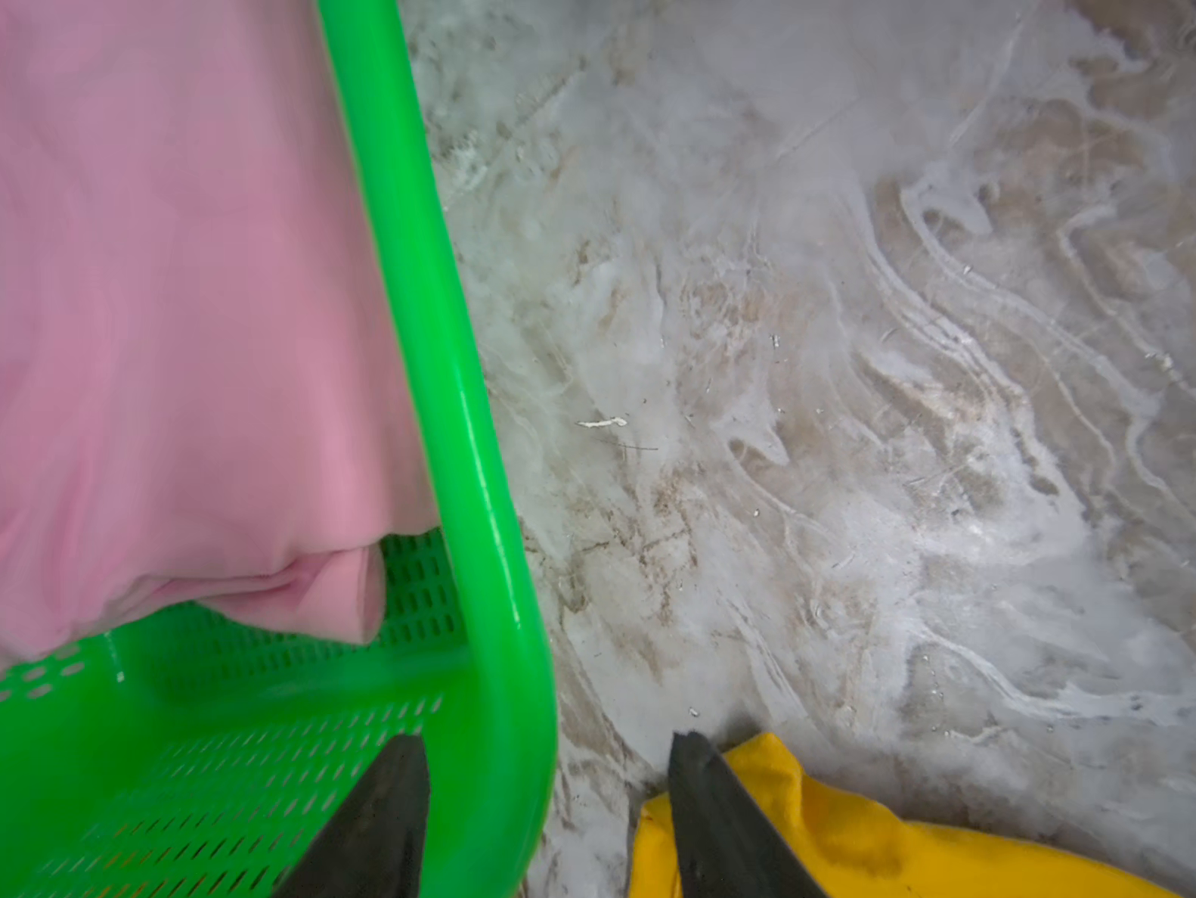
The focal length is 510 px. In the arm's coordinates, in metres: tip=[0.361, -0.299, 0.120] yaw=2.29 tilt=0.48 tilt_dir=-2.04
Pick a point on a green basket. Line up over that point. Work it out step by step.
Green basket: at (466, 440)
Where the gripper would land: (607, 594)
Gap right in the image ≈ -0.021 m
Gap up in the image ≈ 0.055 m
Image right, in the arm's axes = (cos(yaw), sin(yaw)) = (cos(2.29), sin(2.29)) = (-0.659, 0.752)
Image up, in the arm's axes = (-sin(yaw), cos(yaw)) = (-0.752, -0.659)
Move = gap right × image right + gap up × image up = -0.021 × (-0.659, 0.752) + 0.055 × (-0.752, -0.659) = (-0.028, -0.052) m
Goal = tip + move = (0.361, -0.299) + (-0.028, -0.052) = (0.333, -0.351) m
Distance to move = √((-0.028)² + (-0.052)²) = 0.059 m
Lined up to begin with (within 0.02 m)? 0.059 ≥ 0.02, so no
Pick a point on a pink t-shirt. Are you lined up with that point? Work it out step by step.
Pink t-shirt: at (110, 353)
Where the gripper would land: (607, 594)
Gap right in the image ≈ -0.170 m
Gap up in the image ≈ 0.087 m
Image right, in the arm's axes = (cos(yaw), sin(yaw)) = (cos(2.29), sin(2.29)) = (-0.659, 0.752)
Image up, in the arm's axes = (-sin(yaw), cos(yaw)) = (-0.752, -0.659)
Move = gap right × image right + gap up × image up = -0.170 × (-0.659, 0.752) + 0.087 × (-0.752, -0.659) = (0.047, -0.185) m
Goal = tip + move = (0.361, -0.299) + (0.047, -0.185) = (0.408, -0.484) m
Distance to move = √(0.047² + (-0.185)²) = 0.191 m
Lined up (within 0.02 m)? 0.191 ≥ 0.02, so no
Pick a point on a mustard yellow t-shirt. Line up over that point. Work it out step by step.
Mustard yellow t-shirt: at (859, 849)
Where the gripper would land: (607, 594)
Gap right in the image ≈ 0.081 m
Gap up in the image ≈ -0.064 m
Image right, in the arm's axes = (cos(yaw), sin(yaw)) = (cos(2.29), sin(2.29)) = (-0.659, 0.752)
Image up, in the arm's axes = (-sin(yaw), cos(yaw)) = (-0.752, -0.659)
Move = gap right × image right + gap up × image up = 0.081 × (-0.659, 0.752) + (-0.064) × (-0.752, -0.659) = (-0.005, 0.103) m
Goal = tip + move = (0.361, -0.299) + (-0.005, 0.103) = (0.356, -0.196) m
Distance to move = √((-0.005)² + 0.103²) = 0.103 m
Lined up to begin with (within 0.02 m)? 0.103 ≥ 0.02, so no
